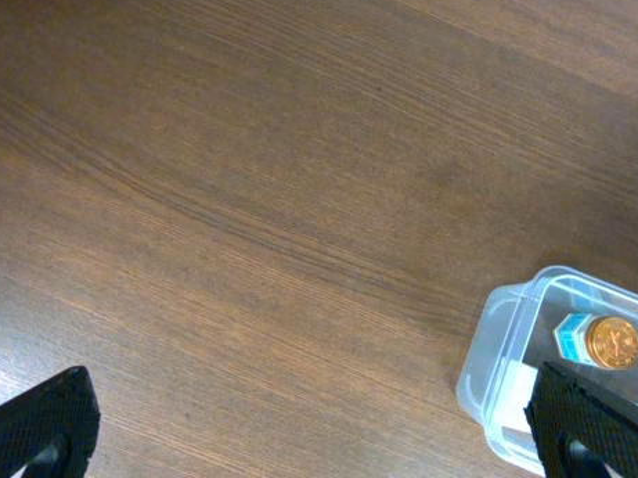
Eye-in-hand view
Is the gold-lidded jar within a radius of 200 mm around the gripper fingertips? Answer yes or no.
no
